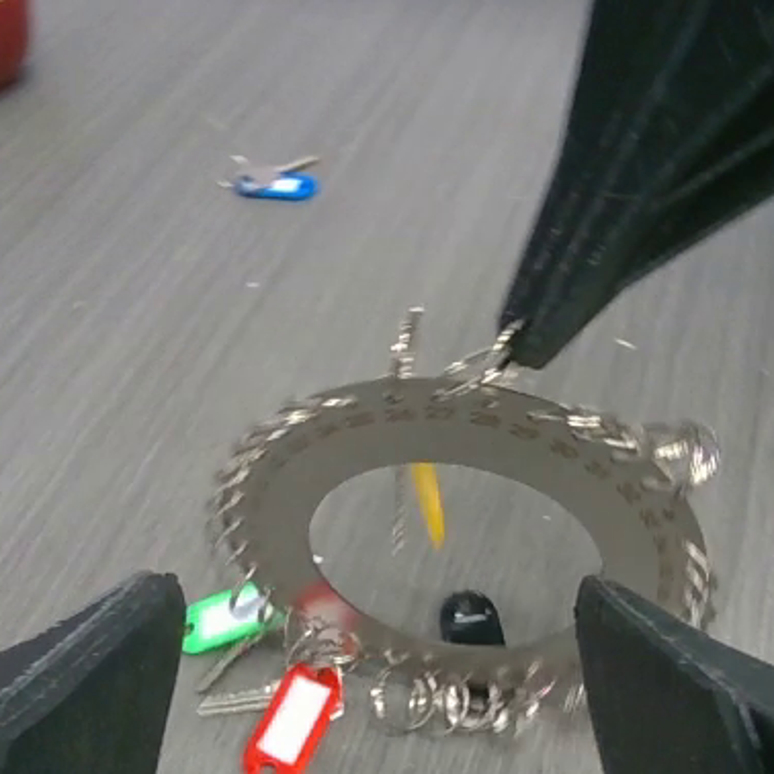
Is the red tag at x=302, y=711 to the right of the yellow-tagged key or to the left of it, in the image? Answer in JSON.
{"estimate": "left"}

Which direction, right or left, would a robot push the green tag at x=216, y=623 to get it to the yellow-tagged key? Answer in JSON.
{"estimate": "right"}

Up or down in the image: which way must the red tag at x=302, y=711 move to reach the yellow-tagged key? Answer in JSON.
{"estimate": "up"}

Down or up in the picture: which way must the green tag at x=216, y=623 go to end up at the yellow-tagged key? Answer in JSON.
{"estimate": "up"}

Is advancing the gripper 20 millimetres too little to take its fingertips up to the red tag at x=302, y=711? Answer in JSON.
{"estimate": true}

